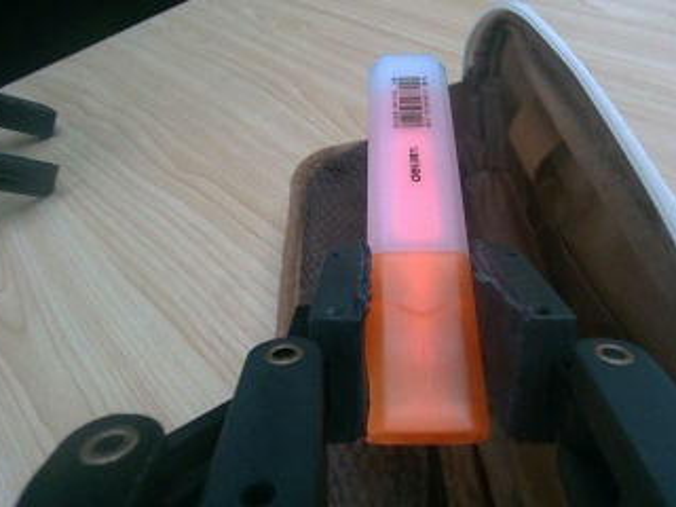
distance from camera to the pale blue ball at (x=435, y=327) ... Pale blue ball not visible.
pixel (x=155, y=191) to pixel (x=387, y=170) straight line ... 24.2 cm.
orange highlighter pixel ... (x=415, y=263)
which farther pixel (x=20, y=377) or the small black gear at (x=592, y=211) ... Not visible.
